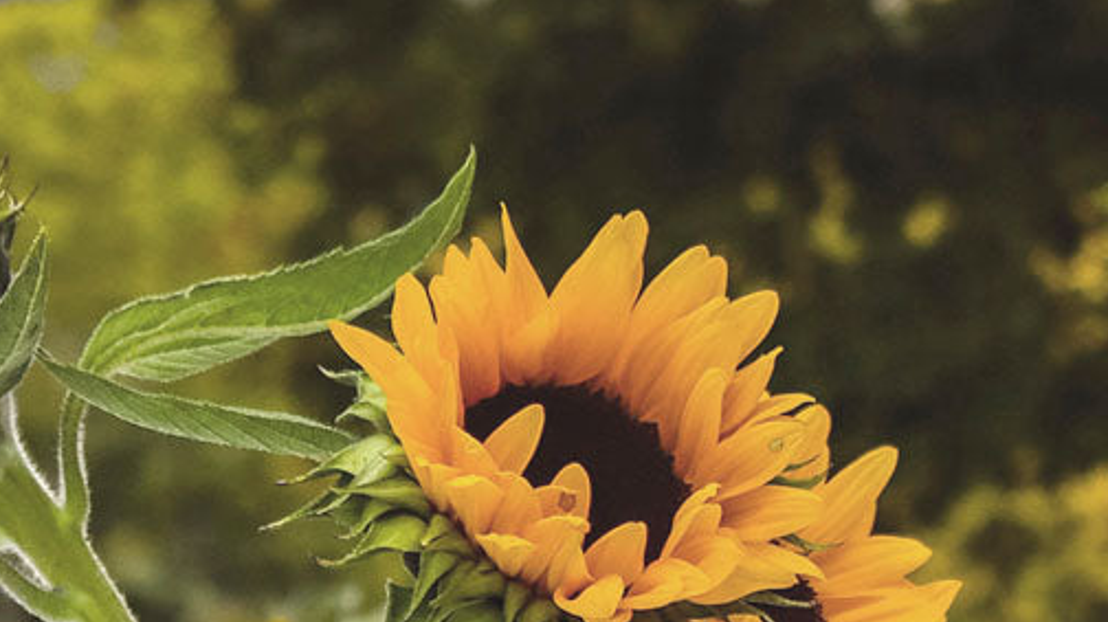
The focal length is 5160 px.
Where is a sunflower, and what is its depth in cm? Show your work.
Position in the image: (603, 425)
Edge pixels: (337, 324), (799, 530)
Apparent size = √((799 - 337)² + (530 - 324)²) = 506 px
Actual size ≈ 9.8 cm
Depth = focal length · actual size / apparent size = 5160 · 9.8 / 506 = 99.9 cm
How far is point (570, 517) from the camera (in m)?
0.968
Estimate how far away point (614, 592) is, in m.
0.964
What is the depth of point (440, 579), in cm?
98.2
